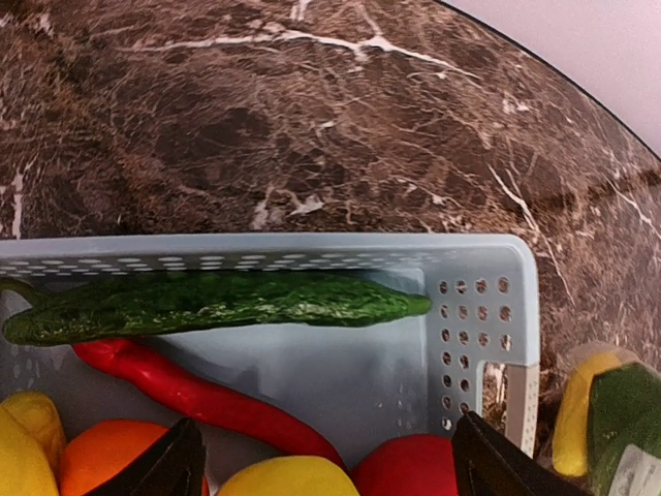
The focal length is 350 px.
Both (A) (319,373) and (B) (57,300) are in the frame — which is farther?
(A) (319,373)

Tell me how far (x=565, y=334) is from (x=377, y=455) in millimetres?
243

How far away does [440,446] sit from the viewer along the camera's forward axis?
0.155 metres

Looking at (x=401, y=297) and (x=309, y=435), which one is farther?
(x=401, y=297)

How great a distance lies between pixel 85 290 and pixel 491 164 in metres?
0.289

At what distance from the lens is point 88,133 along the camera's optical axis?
6.61 inches

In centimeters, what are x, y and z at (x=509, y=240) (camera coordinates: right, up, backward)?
(8.8, 0.4, -15.0)

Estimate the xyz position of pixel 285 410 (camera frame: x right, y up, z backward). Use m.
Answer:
(-0.020, -0.090, -0.183)

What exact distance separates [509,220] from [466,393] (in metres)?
0.150

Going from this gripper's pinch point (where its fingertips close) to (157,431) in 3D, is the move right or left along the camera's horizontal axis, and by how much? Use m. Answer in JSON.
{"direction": "left", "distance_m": 0.075}

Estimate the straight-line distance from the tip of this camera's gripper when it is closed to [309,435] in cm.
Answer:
8.2

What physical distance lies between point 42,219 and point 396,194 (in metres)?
0.219

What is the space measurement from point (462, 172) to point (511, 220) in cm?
6.3

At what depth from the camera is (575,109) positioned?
0.335 metres

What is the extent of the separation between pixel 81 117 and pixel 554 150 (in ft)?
1.334

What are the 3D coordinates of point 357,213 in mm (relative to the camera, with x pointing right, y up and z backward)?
(22, 22, -218)

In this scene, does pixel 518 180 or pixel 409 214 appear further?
pixel 518 180

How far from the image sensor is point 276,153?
0.671 ft

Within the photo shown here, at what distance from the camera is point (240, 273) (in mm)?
156

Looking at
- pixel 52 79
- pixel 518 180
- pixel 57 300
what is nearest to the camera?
pixel 57 300

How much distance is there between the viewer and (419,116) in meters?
0.243

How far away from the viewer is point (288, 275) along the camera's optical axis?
0.167 metres

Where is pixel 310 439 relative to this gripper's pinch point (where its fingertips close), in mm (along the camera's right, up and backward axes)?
(-8, -42, -70)

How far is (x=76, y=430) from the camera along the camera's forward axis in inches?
5.69

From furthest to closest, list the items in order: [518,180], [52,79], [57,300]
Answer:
[518,180] > [52,79] > [57,300]

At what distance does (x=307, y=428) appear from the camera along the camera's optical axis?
166 mm

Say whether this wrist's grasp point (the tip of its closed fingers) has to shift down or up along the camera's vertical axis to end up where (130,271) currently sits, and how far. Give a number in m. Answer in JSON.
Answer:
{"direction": "up", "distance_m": 0.045}
